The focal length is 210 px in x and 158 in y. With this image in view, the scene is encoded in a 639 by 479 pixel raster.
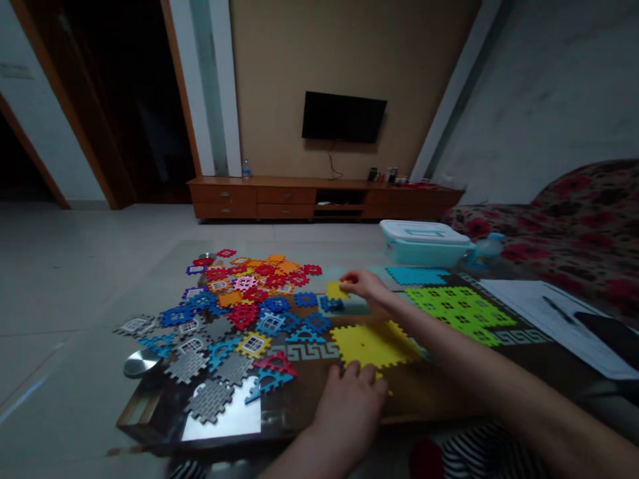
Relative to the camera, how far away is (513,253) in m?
1.11

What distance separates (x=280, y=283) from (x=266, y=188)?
58.66 inches

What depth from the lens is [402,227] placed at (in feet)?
2.45

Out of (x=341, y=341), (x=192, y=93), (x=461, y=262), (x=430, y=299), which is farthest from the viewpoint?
(x=192, y=93)

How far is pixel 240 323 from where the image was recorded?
40.6 cm

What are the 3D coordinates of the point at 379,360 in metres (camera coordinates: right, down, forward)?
(0.102, 0.278, 0.381)

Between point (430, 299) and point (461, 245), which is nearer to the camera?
point (430, 299)

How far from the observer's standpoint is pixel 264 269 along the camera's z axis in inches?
23.48

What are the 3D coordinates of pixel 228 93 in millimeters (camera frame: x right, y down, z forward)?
(-683, -1455, 1497)

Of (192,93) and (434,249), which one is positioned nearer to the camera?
(434,249)

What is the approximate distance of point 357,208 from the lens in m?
2.05

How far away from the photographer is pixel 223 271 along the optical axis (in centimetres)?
57.1

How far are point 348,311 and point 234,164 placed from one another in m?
1.95

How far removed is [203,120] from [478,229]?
2.14 metres

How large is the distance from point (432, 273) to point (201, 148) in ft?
6.74

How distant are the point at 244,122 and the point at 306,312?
2014 mm

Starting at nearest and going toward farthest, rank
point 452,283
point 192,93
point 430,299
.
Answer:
point 430,299 < point 452,283 < point 192,93

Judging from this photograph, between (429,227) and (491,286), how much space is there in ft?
0.95

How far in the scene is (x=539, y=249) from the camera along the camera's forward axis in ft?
3.60

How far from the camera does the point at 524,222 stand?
52.84 inches

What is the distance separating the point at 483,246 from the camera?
0.68 meters

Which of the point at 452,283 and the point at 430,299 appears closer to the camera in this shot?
the point at 430,299

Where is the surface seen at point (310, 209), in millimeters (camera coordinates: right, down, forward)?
(-95, -379, 1967)
